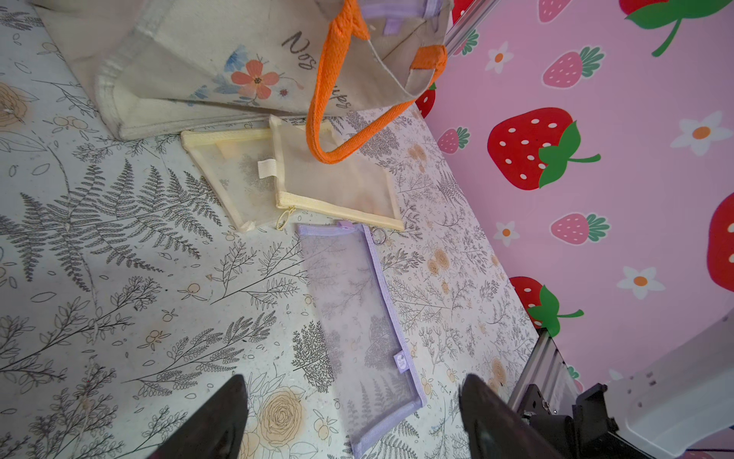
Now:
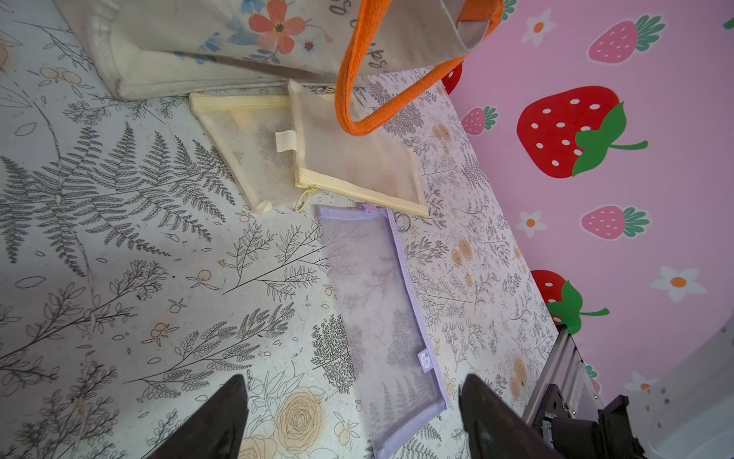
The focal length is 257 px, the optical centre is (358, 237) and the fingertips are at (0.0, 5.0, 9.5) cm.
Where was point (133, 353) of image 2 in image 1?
[131, 357]
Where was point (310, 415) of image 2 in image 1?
[290, 412]
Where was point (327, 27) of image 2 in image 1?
[298, 78]
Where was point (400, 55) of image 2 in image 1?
[360, 99]
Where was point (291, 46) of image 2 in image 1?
[268, 93]
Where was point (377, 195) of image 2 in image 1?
[353, 212]
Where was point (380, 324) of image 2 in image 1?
[358, 329]
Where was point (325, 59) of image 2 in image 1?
[299, 102]
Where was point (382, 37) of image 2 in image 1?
[344, 86]
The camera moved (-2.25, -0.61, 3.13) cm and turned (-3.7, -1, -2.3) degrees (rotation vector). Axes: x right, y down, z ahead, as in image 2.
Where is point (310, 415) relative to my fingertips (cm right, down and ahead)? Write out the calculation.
Same point in image 1: (290, 412)
Lens distortion: small
With the camera's turn undone = (290, 412) rotated by (3.7, 1, 2.3) degrees = (291, 385)
Parallax in y = 385 - 415 = -30 px
Pixels from centre = 385 - 237 = 148 px
Depth = (focal length * move down - pixels from centre * move ahead) / parallax = (257 * (-0.61) - 148 * 3.13) / (-30) = (-156.77 - 463.24) / (-30) = -620.01 / (-30) = 20.7 cm
Right of the camera: about -3.9 cm
Down from the camera: about 13.4 cm
From the fingertips = (right, down, depth) - fingertips = (-3.9, 13.4, 20.7) - (0.0, 5.0, 9.5) = (-3.9, 8.4, 11.2) cm
Between the fingers? no
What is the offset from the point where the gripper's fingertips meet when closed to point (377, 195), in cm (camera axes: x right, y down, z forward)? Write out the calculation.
Same point in image 1: (353, 212)
Lens distortion: small
With the camera's turn undone = (353, 212) rotated by (3.7, 1, 2.3) degrees = (359, 195)
Parallax in x = 359 - 377 = -18 px
Pixels from centre = 359 - 358 = 1 px
Depth = (focal length * move right - pixels from centre * move ahead) / parallax = (257 * (-2.25) - 1 * 3.13) / (-18) = (-578.25 - 3.13) / (-18) = -581.38 / (-18) = 32.3 cm
Right of the camera: about 2.3 cm
Down from the camera: about -5.0 cm
From the fingertips = (right, down, depth) - fingertips = (2.3, -5.0, 32.3) - (0.0, 5.0, 9.5) = (2.3, -10.0, 22.8) cm
Between the fingers? no
